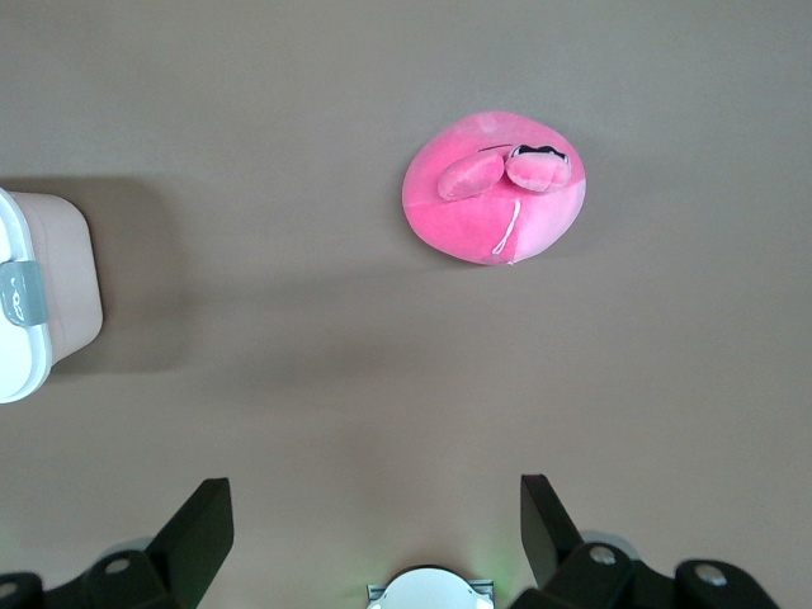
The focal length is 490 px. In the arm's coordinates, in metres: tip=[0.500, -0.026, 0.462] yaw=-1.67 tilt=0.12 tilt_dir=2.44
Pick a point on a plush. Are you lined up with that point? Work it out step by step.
Plush: pixel (495, 189)
Where the gripper would land: (421, 275)
Offset right in the image ≈ 0.072 m
Offset up in the image ≈ 0.102 m
Image right, in the arm's axes = (cos(yaw), sin(yaw)) = (cos(-1.67), sin(-1.67)) = (-0.099, -0.995)
Image up, in the arm's axes = (-sin(yaw), cos(yaw)) = (0.995, -0.099)
Move = offset right · image right + offset up · image up = 0.072 · (-0.099, -0.995) + 0.102 · (0.995, -0.099) = (0.094, -0.082) m
Goal = tip + move = (0.500, -0.026) + (0.094, -0.082) = (0.594, -0.108) m
Length of the move = √(0.094² + (-0.082)²) = 0.125 m
Lined up (within 0.02 m)? 0.125 ≥ 0.02, so no
